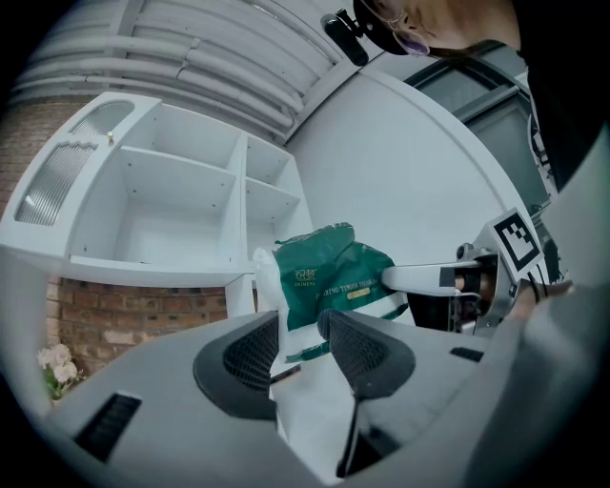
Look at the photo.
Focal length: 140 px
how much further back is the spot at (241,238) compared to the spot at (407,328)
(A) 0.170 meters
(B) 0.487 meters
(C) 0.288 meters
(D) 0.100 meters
(C) 0.288 meters
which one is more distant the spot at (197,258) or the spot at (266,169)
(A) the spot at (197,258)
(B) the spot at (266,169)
(B) the spot at (266,169)
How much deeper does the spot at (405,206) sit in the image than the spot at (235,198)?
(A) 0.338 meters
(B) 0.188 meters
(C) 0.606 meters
(B) 0.188 meters
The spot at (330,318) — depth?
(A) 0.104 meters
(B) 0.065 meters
(A) 0.104 meters
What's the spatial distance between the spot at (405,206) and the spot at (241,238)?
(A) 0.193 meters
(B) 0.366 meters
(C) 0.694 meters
(C) 0.694 meters
